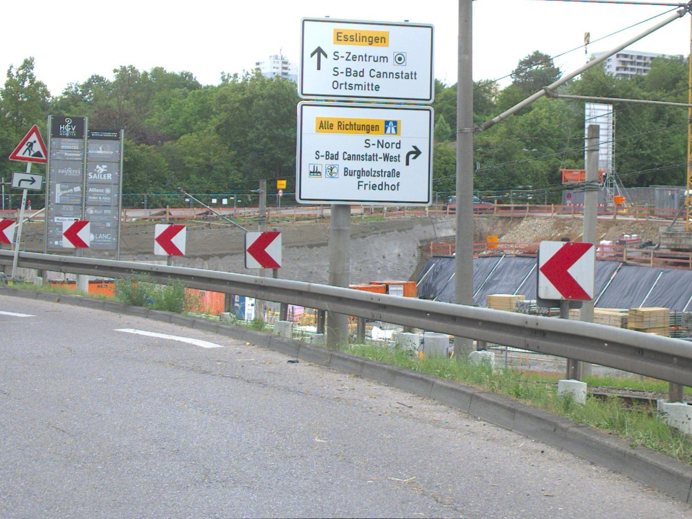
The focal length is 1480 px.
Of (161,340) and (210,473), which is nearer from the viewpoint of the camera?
(210,473)

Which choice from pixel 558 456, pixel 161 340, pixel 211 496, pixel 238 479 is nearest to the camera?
pixel 211 496

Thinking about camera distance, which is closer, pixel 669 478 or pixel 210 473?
pixel 669 478

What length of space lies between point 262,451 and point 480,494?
209 cm

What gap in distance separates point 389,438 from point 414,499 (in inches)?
90.1

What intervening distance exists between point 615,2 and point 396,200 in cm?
392

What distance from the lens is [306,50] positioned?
18.3 meters

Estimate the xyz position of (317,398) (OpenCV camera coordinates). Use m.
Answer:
(-0.25, 1.21, 13.04)

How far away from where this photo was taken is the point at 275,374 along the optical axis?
49.6 ft

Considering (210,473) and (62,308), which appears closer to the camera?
(210,473)

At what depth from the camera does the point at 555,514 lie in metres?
7.69

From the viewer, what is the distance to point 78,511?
7.97m

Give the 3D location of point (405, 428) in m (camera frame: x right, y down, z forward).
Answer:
(0.44, 1.25, 11.02)

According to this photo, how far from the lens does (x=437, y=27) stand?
18745 mm

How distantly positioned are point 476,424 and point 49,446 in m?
3.25

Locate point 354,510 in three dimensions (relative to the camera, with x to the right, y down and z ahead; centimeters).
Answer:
(5, 134, 793)

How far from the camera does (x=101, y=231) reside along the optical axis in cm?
2721

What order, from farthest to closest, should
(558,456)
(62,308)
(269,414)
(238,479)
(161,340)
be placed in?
(62,308) → (161,340) → (269,414) → (558,456) → (238,479)

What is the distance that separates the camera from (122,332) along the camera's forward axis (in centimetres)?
2004

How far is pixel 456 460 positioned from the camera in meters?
9.58

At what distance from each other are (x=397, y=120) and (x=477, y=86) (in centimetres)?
112

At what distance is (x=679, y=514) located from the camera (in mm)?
7809

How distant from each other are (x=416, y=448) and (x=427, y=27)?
31.3 feet
